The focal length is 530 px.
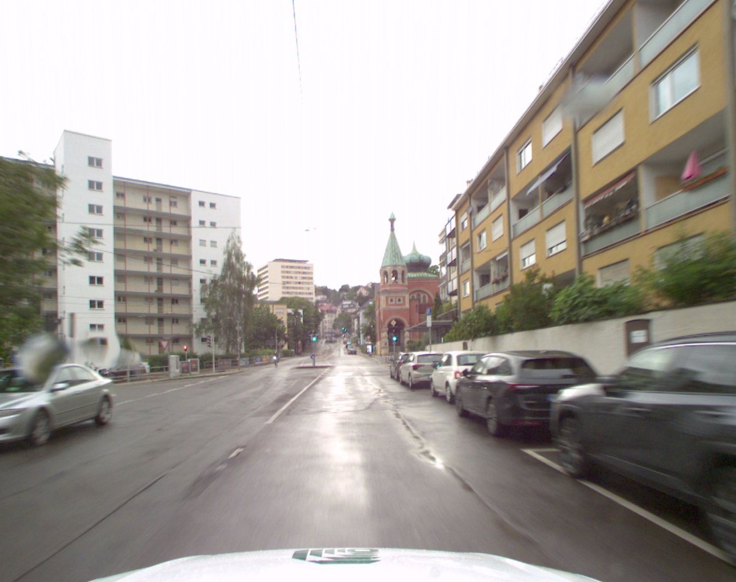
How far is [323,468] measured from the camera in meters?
7.16

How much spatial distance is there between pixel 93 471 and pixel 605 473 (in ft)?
22.2

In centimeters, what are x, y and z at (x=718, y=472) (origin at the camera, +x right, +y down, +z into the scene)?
(266, 138, 414)

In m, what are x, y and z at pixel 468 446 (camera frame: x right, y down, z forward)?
(1.65, 2.61, 8.80)

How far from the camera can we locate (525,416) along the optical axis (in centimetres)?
842

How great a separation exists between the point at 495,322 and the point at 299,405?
13.4 meters

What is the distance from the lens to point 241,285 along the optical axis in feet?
227

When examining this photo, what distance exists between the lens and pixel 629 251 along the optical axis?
2054cm

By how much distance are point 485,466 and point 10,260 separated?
445 inches

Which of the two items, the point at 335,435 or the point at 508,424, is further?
the point at 335,435

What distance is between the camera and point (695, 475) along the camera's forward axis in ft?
13.7

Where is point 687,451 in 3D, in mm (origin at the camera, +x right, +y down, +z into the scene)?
(2504, 1262, 4266)

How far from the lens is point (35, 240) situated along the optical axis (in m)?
10.3

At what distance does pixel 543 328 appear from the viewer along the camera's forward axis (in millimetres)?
20548

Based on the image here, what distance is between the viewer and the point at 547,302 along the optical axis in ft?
65.6

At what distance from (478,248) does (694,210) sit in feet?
79.7

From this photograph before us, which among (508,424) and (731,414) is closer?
(731,414)

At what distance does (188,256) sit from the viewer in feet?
240

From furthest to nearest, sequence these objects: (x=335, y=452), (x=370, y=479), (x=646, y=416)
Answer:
(x=335, y=452) > (x=370, y=479) > (x=646, y=416)

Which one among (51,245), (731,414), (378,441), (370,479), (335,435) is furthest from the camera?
(51,245)

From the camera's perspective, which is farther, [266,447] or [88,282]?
[88,282]

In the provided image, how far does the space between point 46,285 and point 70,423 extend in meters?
3.07

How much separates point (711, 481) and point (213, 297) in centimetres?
6902
